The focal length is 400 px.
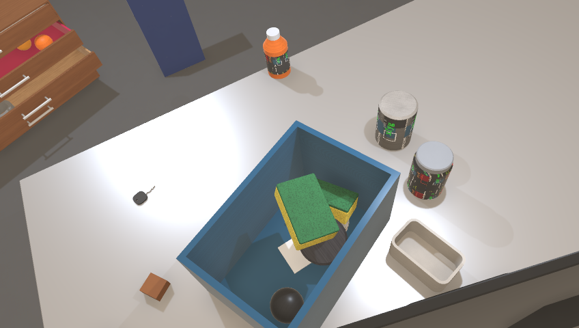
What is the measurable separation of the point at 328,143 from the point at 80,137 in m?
1.670

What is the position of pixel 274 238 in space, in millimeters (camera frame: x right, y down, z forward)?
(-28, 141, 767)

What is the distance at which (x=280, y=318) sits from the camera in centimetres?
64.6

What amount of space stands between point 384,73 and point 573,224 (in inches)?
19.49

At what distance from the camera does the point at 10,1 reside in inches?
71.39

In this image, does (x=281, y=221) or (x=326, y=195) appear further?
(x=281, y=221)

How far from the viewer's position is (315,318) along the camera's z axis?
0.595 metres

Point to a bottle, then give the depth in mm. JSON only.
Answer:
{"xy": [276, 54], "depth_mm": 932}

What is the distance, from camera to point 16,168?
188.6cm

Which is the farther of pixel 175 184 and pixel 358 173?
pixel 175 184

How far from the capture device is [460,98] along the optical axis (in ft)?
2.968

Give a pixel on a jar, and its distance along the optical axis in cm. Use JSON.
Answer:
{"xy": [430, 170], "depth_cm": 69.5}

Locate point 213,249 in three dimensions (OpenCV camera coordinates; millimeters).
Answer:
(-122, 137, 648)

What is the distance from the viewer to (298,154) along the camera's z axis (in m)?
0.751

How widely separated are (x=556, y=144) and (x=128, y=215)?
883 millimetres

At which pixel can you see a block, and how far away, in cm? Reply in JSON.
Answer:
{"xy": [155, 286], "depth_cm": 72.3}

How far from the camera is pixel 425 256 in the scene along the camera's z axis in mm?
717

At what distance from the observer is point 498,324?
1.455 ft

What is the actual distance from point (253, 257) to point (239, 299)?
0.206 meters

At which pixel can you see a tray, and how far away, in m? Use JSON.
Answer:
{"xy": [426, 255], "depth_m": 0.718}
